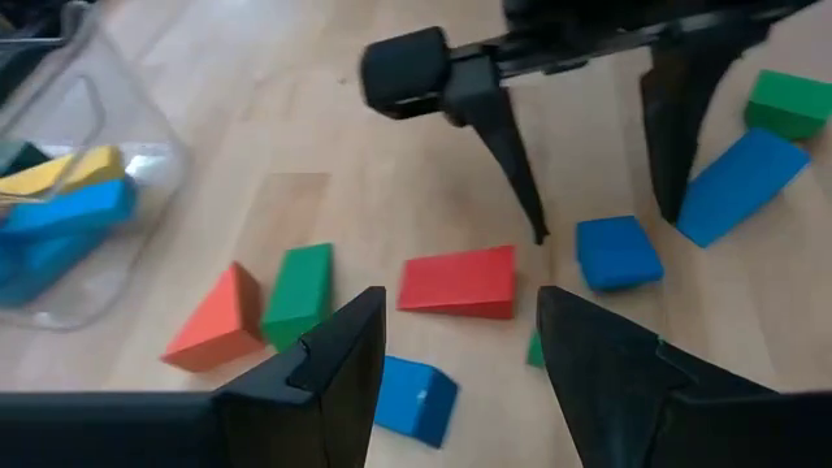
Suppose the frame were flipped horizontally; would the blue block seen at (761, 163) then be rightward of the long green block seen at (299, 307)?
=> No
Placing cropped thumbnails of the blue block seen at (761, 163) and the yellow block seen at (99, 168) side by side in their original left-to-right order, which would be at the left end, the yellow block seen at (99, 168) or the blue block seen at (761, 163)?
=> The yellow block
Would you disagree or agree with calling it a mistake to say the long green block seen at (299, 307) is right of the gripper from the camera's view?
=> Agree
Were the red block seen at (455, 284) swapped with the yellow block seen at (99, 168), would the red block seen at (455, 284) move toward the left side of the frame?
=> Yes
